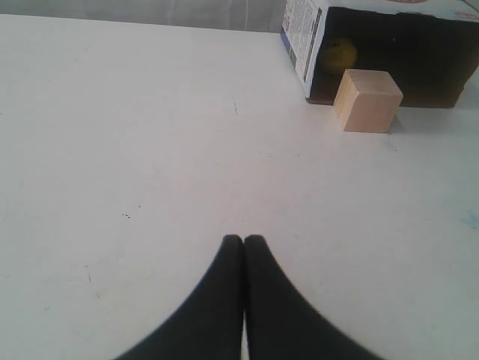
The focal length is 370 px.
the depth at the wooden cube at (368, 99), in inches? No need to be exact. about 19 inches
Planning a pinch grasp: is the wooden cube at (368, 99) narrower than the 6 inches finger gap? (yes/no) yes
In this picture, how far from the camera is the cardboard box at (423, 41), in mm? about 499 millimetres
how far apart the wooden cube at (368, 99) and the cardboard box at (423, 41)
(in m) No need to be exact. about 0.12 metres
